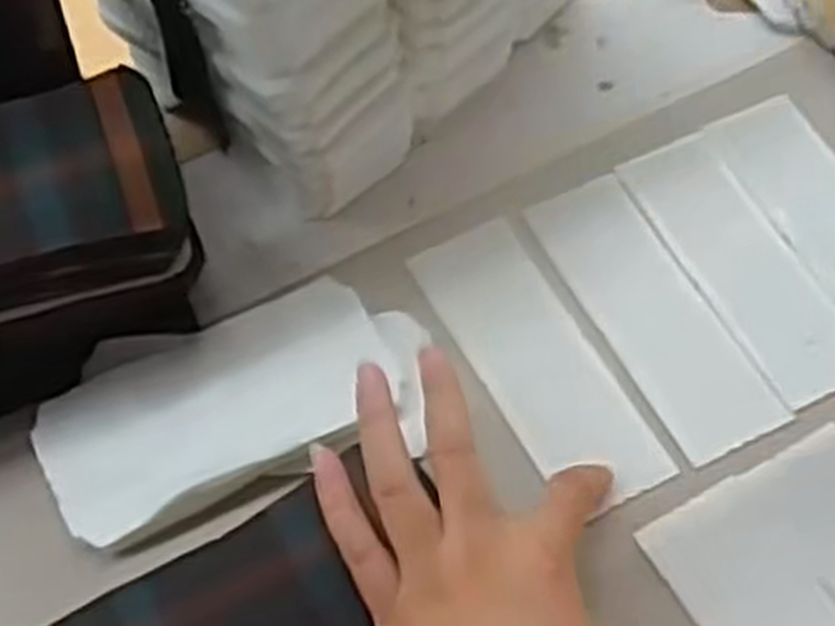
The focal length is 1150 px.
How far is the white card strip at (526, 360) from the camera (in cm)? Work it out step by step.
Endpoints: (450, 241), (628, 498)
Physical size ≈ 13.7 cm
Size in pixels = √((628 - 450)² + (498 - 241)²) = 313 px
Depth = focal length · physical size / size in pixels = 1150 · 13.7 / 313 = 50.3 cm
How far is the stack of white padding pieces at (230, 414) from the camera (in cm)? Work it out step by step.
Endpoints: (38, 464), (430, 338)
Physical size ≈ 17.2 cm
Size in pixels = √((430 - 38)² + (464 - 338)²) = 412 px
Depth = focal length · physical size / size in pixels = 1150 · 17.2 / 412 = 48.0 cm
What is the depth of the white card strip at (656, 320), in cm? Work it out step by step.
Endpoints: (564, 193), (743, 444)
Physical size ≈ 14.0 cm
Size in pixels = √((743 - 564)² + (444 - 193)²) = 308 px
Depth = focal length · physical size / size in pixels = 1150 · 14.0 / 308 = 52.3 cm
